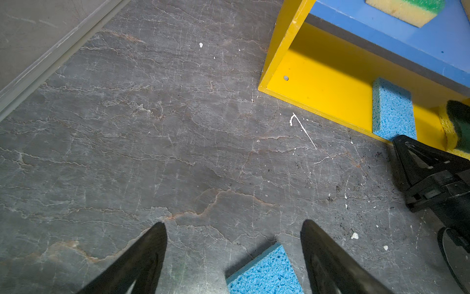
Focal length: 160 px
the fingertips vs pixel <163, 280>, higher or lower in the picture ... Higher.
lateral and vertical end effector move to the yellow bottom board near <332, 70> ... Right 19.6 cm / up 5.6 cm.
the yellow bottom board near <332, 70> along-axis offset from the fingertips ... 28.1 cm.
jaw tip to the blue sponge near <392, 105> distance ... 38.2 cm.
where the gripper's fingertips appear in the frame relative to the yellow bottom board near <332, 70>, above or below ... Below.
